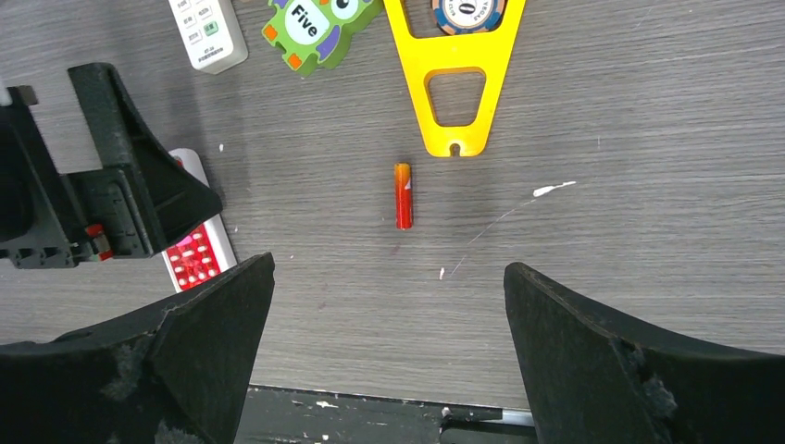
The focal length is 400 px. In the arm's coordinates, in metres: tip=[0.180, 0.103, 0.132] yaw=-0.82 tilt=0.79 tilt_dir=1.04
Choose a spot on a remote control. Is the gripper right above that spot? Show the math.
Remote control: pixel (200, 258)
Spot straight below the gripper: (440, 226)
Error right in the image ≈ -0.175 m
Error up in the image ≈ -0.029 m
Image right, in the arm's axes = (cos(yaw), sin(yaw)) = (cos(-0.82), sin(-0.82)) = (0.682, -0.731)
Image up, in the arm's axes = (-sin(yaw), cos(yaw)) = (0.731, 0.682)
Move = error right × image right + error up × image up = -0.175 × (0.682, -0.731) + (-0.029) × (0.731, 0.682) = (-0.141, 0.108) m
Goal = tip + move = (0.180, 0.103) + (-0.141, 0.108) = (0.039, 0.211) m
Distance to move = √((-0.141)² + 0.108²) = 0.178 m
Lined up (within 0.02 m)? 0.178 ≥ 0.02, so no
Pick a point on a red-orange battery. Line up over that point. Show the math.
Red-orange battery: pixel (404, 210)
Spot straight below the gripper: (440, 226)
Error right in the image ≈ -0.022 m
Error up in the image ≈ 0.011 m
Image right, in the arm's axes = (cos(yaw), sin(yaw)) = (cos(-0.82), sin(-0.82)) = (0.682, -0.731)
Image up, in the arm's axes = (-sin(yaw), cos(yaw)) = (0.731, 0.682)
Move = error right × image right + error up × image up = -0.022 × (0.682, -0.731) + 0.011 × (0.731, 0.682) = (-0.007, 0.024) m
Goal = tip + move = (0.180, 0.103) + (-0.007, 0.024) = (0.173, 0.127) m
Distance to move = √((-0.007)² + 0.024²) = 0.025 m
Lined up before the move (within 0.02 m)? 0.025 ≥ 0.02, so no
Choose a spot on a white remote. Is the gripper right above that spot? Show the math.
White remote: pixel (205, 18)
Spot straight below the gripper: (440, 226)
Error right in the image ≈ -0.155 m
Error up in the image ≈ 0.137 m
Image right, in the arm's axes = (cos(yaw), sin(yaw)) = (cos(-0.82), sin(-0.82)) = (0.682, -0.731)
Image up, in the arm's axes = (-sin(yaw), cos(yaw)) = (0.731, 0.682)
Move = error right × image right + error up × image up = -0.155 × (0.682, -0.731) + 0.137 × (0.731, 0.682) = (-0.006, 0.207) m
Goal = tip + move = (0.180, 0.103) + (-0.006, 0.207) = (0.174, 0.310) m
Distance to move = √((-0.006)² + 0.207²) = 0.207 m
Lined up (within 0.02 m)? 0.207 ≥ 0.02, so no
